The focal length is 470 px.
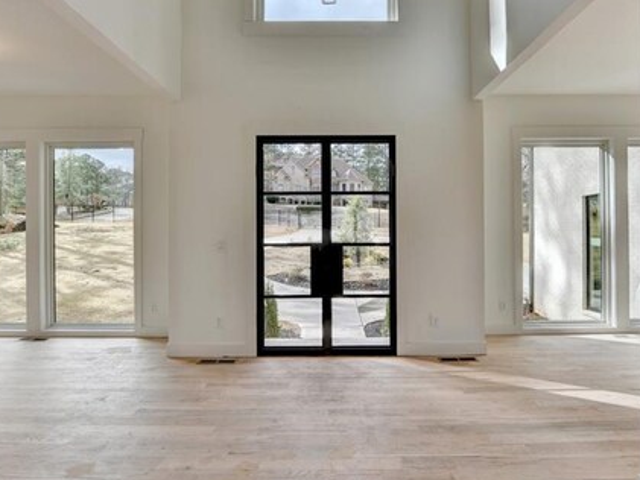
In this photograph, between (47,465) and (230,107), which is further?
(230,107)

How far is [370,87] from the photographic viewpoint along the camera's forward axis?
16.2 ft

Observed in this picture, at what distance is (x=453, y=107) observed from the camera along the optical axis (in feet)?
15.9

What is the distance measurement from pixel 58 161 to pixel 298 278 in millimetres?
3585

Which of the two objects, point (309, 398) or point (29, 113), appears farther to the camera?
point (29, 113)

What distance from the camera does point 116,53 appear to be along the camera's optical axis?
362 centimetres

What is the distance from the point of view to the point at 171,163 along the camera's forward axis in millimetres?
5028

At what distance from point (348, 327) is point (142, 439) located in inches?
98.0

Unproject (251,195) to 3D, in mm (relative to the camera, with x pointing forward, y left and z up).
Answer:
(5034, 701, 472)

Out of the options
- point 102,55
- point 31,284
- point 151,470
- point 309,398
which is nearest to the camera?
point 151,470

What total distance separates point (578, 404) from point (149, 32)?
15.0ft

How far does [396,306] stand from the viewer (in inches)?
195

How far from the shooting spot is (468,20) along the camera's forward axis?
4.79 meters

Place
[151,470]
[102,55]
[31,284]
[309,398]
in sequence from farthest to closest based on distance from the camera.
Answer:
[31,284], [102,55], [309,398], [151,470]

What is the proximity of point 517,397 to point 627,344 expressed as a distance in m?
2.48

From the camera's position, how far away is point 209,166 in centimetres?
503

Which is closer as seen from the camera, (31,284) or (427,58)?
(427,58)

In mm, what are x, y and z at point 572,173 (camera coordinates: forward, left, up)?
(5931, -3294, 862)

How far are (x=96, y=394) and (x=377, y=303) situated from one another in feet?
8.83

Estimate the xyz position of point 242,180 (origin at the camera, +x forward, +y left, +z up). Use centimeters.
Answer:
(502, 79, 63)

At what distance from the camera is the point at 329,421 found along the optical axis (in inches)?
127

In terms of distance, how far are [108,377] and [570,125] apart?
5.92m

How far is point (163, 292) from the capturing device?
5.97 meters
